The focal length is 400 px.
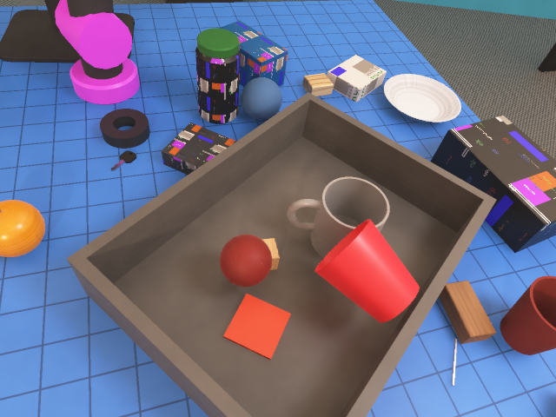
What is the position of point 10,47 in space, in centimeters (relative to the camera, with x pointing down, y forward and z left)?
(-28.0, 69.5, 46.5)

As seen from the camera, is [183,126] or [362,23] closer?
[183,126]

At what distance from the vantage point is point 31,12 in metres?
0.772

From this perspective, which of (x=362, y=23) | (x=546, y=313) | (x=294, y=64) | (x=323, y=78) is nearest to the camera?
(x=546, y=313)

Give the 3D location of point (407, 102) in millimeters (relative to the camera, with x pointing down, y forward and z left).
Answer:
(-195, 739, -239)

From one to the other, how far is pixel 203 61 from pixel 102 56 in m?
0.158

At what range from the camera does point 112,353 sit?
0.409 metres

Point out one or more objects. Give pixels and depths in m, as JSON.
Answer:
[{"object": "block", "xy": [318, 84], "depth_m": 0.711}, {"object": "tile", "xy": [257, 326], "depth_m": 0.437}]

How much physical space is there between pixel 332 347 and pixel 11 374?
32.0 centimetres

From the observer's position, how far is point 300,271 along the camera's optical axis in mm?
491

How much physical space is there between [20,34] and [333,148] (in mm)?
603

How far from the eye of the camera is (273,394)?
0.399 meters

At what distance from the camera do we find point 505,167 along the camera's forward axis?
0.559 meters

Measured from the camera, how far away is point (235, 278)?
41.3 cm

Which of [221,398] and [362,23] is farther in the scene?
[362,23]

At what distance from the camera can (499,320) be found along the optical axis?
1.589 ft

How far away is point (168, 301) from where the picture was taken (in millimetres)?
448

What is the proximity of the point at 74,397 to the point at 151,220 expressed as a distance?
0.186 m
